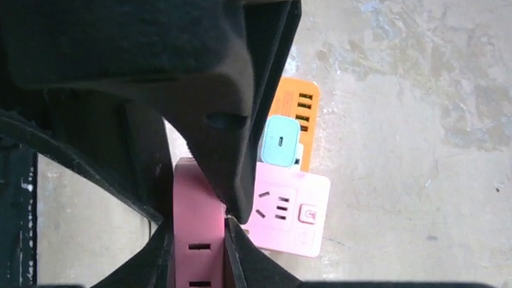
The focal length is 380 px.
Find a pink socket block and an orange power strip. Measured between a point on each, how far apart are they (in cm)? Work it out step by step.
Pink socket block: pixel (284, 226), depth: about 26.2 cm
Orange power strip: pixel (297, 98), depth: about 34.6 cm
Difference in the image plane: about 10.8 cm
Depth difference = 34.6 - 26.2 = 8.4 cm
Straight-line distance = sqrt(difference in the image plane^2 + depth difference^2) = sqrt(10.8^2 + 8.4^2) = 13.7 cm
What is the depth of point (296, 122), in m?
0.296
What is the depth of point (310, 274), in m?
0.343
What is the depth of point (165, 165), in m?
0.150
